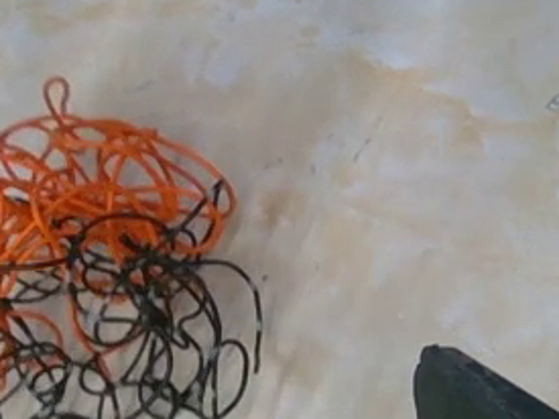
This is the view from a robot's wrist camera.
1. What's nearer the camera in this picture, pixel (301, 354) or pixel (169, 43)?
pixel (301, 354)
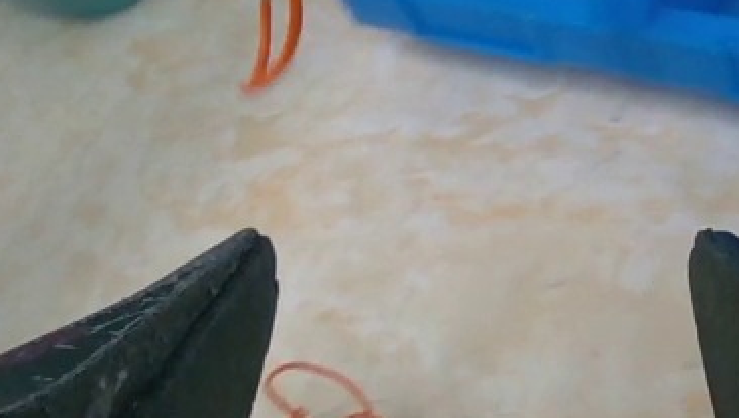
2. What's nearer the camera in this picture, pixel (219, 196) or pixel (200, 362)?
pixel (200, 362)
